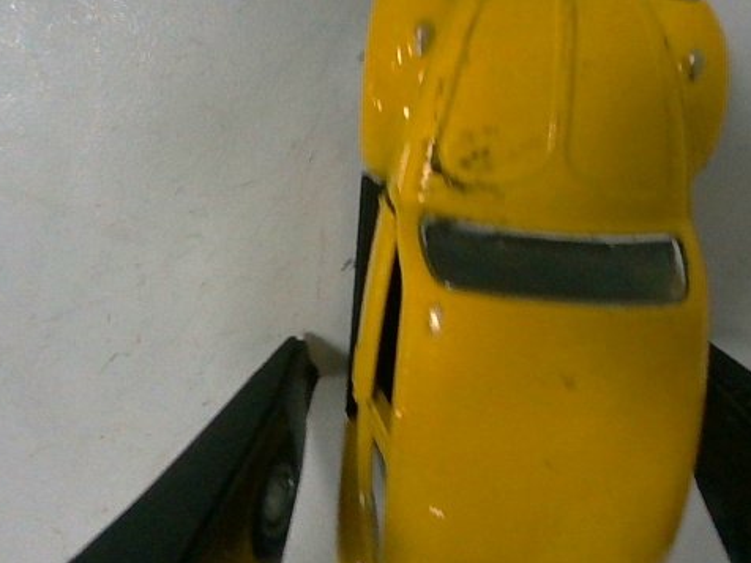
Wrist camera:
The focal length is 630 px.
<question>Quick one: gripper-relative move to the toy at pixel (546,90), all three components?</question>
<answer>0.8 centimetres right, then 4.6 centimetres up, then 0.9 centimetres back</answer>
